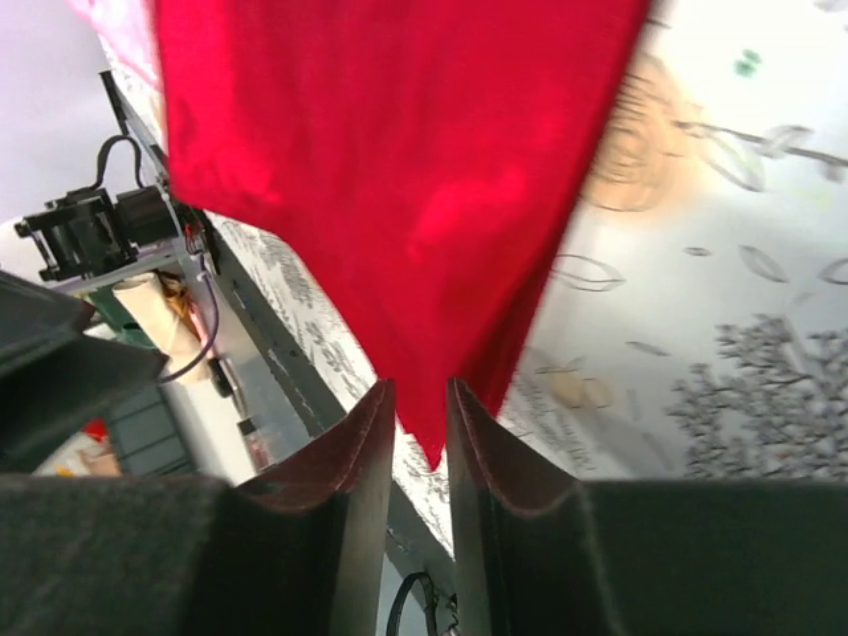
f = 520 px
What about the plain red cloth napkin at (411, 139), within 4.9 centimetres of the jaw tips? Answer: no
